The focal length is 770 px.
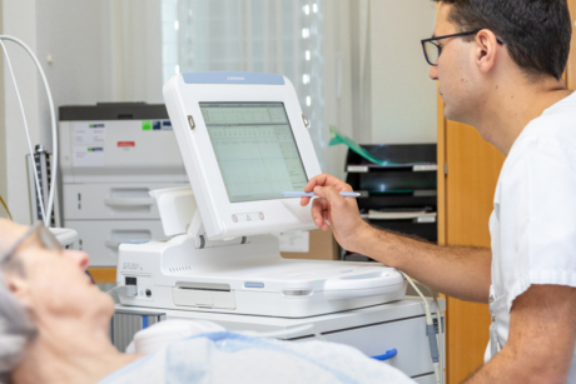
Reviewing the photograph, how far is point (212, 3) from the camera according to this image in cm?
324

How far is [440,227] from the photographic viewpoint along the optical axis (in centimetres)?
241

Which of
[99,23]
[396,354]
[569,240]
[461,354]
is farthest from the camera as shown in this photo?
[99,23]

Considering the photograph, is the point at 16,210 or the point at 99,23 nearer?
the point at 16,210

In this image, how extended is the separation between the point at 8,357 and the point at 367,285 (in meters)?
0.75

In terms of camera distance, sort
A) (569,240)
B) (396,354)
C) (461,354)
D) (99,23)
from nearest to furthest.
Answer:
(569,240), (396,354), (461,354), (99,23)

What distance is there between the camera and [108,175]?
254cm

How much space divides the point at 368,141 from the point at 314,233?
2.57 ft

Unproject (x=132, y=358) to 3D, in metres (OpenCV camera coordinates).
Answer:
(-0.20, 0.21, 0.98)

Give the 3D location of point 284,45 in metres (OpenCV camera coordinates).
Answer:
(-0.01, -0.60, 3.21)

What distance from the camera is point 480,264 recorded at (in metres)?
1.66

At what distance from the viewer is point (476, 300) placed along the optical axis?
1.68 metres

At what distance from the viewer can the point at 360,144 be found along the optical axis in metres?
3.04

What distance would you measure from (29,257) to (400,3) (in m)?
2.51

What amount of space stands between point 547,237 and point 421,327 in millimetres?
506

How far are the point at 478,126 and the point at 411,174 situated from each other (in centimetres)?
114

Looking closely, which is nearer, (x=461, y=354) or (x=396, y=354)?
(x=396, y=354)

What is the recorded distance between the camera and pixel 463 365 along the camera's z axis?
2.40 metres

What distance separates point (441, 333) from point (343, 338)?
34 cm

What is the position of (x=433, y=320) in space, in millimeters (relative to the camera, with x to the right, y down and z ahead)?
(308, 273, 1640)

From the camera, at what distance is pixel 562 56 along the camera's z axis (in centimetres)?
144

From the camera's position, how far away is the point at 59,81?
9.18ft
